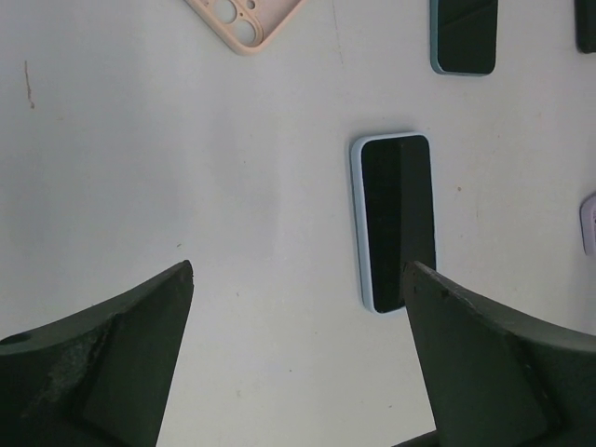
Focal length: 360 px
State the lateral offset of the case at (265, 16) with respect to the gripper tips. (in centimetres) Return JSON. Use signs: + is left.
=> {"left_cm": 2.2}
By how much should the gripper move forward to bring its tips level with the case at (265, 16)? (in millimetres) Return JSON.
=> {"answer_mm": 188}
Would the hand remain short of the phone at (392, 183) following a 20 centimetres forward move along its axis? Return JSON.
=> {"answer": false}
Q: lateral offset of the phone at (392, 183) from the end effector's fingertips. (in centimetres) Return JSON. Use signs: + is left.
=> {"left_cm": -7.7}
